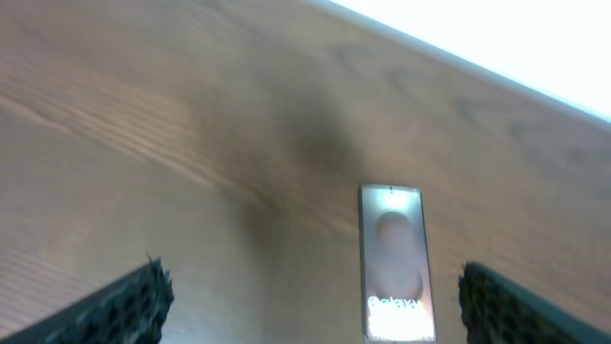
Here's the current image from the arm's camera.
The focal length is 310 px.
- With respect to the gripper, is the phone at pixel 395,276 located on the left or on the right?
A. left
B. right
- B
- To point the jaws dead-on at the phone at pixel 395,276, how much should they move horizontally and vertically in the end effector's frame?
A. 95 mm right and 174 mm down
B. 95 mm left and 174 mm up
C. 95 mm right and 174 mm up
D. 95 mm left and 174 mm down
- A
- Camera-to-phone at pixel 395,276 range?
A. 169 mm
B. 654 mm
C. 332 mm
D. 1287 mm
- C
